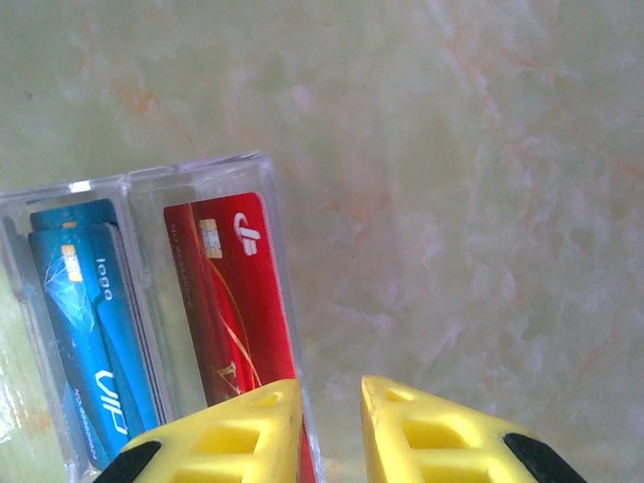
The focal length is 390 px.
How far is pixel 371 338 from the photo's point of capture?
16.8cm

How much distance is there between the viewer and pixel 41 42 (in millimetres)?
129

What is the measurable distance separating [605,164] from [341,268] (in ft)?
0.45

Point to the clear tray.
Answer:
(191, 173)

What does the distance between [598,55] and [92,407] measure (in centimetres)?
24.7

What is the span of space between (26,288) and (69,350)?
32 mm

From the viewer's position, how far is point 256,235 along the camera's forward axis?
9.6 cm

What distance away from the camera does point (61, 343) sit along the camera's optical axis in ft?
0.41

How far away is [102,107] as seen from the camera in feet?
0.44

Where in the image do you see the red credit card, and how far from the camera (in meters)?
(235, 302), 0.101 meters

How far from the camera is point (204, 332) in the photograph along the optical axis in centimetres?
10.5

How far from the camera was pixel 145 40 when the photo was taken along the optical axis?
136 millimetres

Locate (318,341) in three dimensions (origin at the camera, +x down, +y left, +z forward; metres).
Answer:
(0.041, 0.003, 0.163)

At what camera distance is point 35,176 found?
0.13 metres

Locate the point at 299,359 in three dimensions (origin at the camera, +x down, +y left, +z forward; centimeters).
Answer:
(4.9, 1.1, 16.2)

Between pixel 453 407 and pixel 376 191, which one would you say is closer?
pixel 453 407

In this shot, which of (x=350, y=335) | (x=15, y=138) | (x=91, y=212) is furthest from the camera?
(x=350, y=335)

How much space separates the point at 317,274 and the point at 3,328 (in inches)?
4.49

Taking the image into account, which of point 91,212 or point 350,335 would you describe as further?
point 350,335
